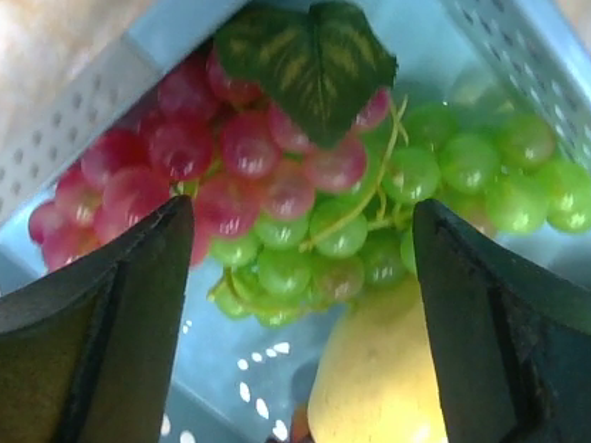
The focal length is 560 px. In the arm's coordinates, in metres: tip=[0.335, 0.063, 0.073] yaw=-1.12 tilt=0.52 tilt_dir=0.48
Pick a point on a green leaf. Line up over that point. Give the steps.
Green leaf: at (317, 60)
Where the gripper would land: (305, 196)
Error right in the picture: about 0.004 m
Error up in the picture: about 0.039 m
Picture right, in the arm's axes = (cos(yaw), sin(yaw)) = (cos(-1.12), sin(-1.12)) = (0.436, -0.900)
Picture up, in the arm's axes = (-sin(yaw), cos(yaw)) = (0.900, 0.436)
Move = error right * picture right + error up * picture up = 0.004 * (0.436, -0.900) + 0.039 * (0.900, 0.436) = (0.037, 0.013) m
New position = tip + move = (0.335, 0.063) + (0.037, 0.013) = (0.372, 0.076) m
Length of the move = sqrt(0.037^2 + 0.013^2) = 0.039 m
Lined up already (within 0.02 m)? 0.039 >= 0.02, so no
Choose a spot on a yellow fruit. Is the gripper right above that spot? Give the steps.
Yellow fruit: at (377, 426)
Where the gripper would land: (305, 196)
Error right in the picture: about 0.021 m
Error up in the picture: about -0.071 m
Picture right, in the arm's axes = (cos(yaw), sin(yaw)) = (cos(-1.12), sin(-1.12)) = (0.436, -0.900)
Picture up, in the arm's axes = (-sin(yaw), cos(yaw)) = (0.900, 0.436)
Move = error right * picture right + error up * picture up = 0.021 * (0.436, -0.900) + (-0.071) * (0.900, 0.436) = (-0.055, -0.050) m
New position = tip + move = (0.335, 0.063) + (-0.055, -0.050) = (0.280, 0.013) m
Length of the move = sqrt((-0.055)^2 + (-0.050)^2) = 0.074 m
Lined up (within 0.02 m)? 0.074 >= 0.02, so no
